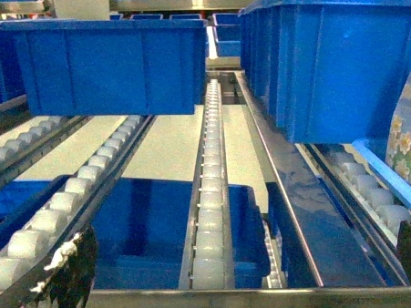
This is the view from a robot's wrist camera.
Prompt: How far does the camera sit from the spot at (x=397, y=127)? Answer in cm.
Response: 39.7 centimeters

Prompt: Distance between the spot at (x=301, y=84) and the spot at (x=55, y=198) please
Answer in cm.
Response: 29.7 centimeters

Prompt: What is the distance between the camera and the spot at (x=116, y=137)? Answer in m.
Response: 0.560 meters

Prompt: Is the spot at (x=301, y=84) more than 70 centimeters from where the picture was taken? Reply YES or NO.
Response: NO

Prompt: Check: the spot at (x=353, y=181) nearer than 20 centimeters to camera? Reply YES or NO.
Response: NO

